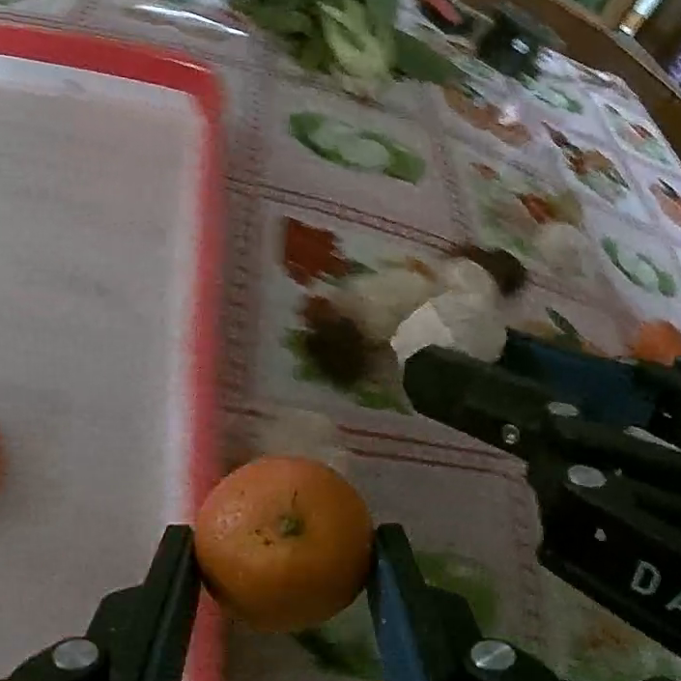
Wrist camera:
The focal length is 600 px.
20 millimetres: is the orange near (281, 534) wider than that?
Yes.
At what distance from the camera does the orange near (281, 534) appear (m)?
About 0.101 metres.
